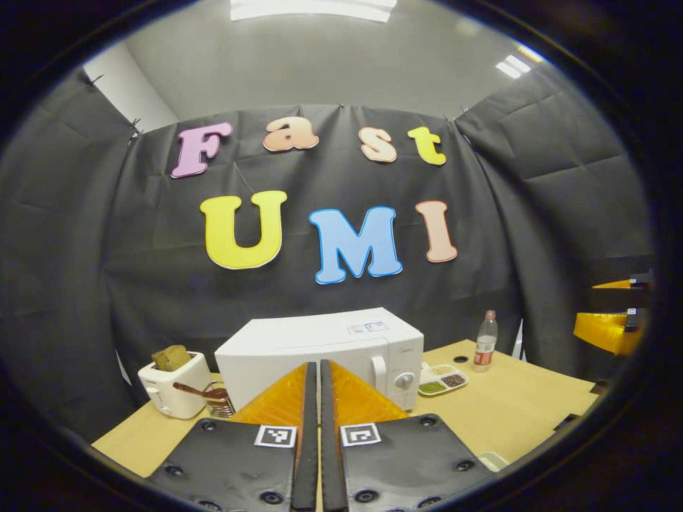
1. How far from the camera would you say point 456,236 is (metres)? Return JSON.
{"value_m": 1.031}
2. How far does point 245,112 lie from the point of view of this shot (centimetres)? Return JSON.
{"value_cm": 92.4}
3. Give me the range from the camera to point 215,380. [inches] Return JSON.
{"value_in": 23.6}
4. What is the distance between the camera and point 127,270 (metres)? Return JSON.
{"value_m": 0.634}
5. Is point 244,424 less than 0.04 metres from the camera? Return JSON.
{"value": false}
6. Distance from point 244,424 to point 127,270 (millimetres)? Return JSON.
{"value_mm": 1027}
